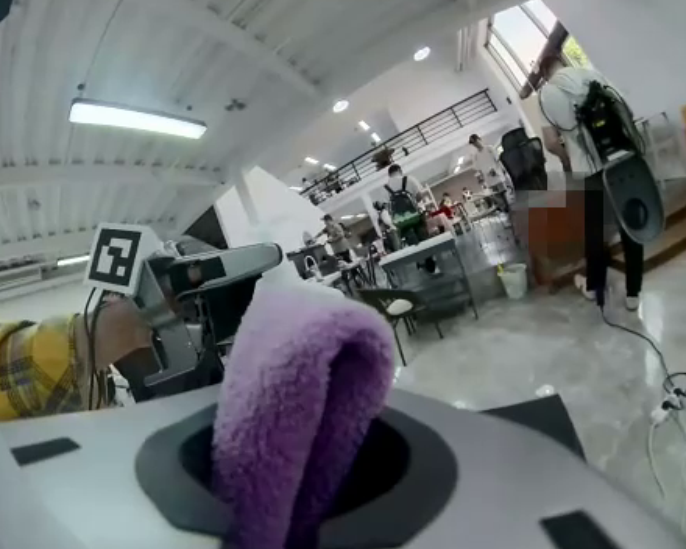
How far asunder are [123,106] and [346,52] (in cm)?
221.5

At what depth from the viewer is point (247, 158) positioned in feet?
9.426

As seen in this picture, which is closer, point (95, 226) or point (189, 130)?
point (189, 130)

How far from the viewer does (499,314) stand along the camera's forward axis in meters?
1.933

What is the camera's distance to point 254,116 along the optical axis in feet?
7.720

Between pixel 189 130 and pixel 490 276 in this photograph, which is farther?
pixel 490 276

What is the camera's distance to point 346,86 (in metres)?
2.217

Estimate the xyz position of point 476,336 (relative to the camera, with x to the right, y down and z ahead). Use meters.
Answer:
(1.078, 0.494, 1.808)

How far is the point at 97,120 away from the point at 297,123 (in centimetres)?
213.7

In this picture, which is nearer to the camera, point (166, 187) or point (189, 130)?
point (189, 130)

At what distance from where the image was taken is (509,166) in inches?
79.67

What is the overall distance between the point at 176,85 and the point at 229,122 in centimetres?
89.9

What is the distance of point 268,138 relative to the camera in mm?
2681

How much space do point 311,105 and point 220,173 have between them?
69.52 inches

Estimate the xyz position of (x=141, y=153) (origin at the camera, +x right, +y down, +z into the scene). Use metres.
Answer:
(-2.236, -1.377, 1.859)

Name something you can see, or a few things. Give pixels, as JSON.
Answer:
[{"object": "purple cloth", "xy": [298, 376]}]

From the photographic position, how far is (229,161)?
2971 mm

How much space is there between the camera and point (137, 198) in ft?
8.556
